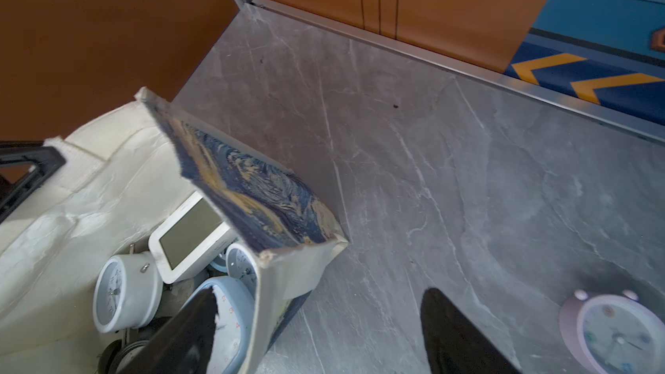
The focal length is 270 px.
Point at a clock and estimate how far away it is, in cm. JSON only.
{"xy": [130, 284], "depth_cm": 31.4}
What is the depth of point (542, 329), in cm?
32.0
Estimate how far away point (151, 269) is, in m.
0.337
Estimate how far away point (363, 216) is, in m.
0.419
